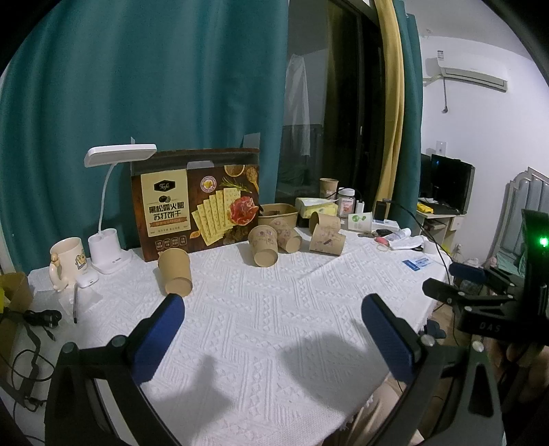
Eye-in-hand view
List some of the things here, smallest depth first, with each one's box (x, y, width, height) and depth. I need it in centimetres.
1. brown paper cup: [158, 248, 34, 49]; 36.6 cm
2. white desk lamp: [84, 144, 73, 130]; 40.6 cm
3. cracker box: [131, 149, 128, 112]; 47.8 cm
4. brown paper cup: [248, 225, 30, 42]; 48.4 cm
5. brown paper cup: [309, 224, 37, 32]; 52.2 cm
6. brown paper cup: [269, 218, 33, 35]; 52.6 cm
7. brown paper cup: [309, 212, 32, 22]; 63.1 cm
8. yellow tissue pack: [295, 198, 43, 21]; 66.7 cm
9. brown paper bowl: [258, 203, 40, 24]; 75.3 cm
10. brown paper cup: [319, 178, 19, 20]; 78.8 cm
11. teal curtain: [389, 0, 34, 228]; 103.6 cm
12. yellow tissue pack: [417, 203, 17, 10]; 109.8 cm
13. black monitor: [419, 154, 13, 44]; 147.4 cm

